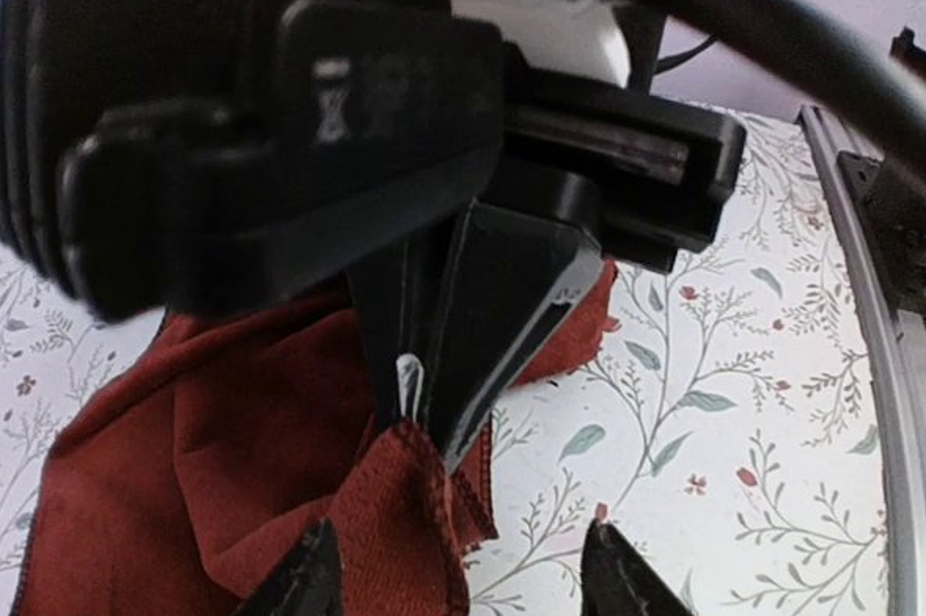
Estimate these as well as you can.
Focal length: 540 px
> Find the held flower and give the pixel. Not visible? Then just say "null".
null
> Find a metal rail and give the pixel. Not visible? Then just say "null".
[904, 381]
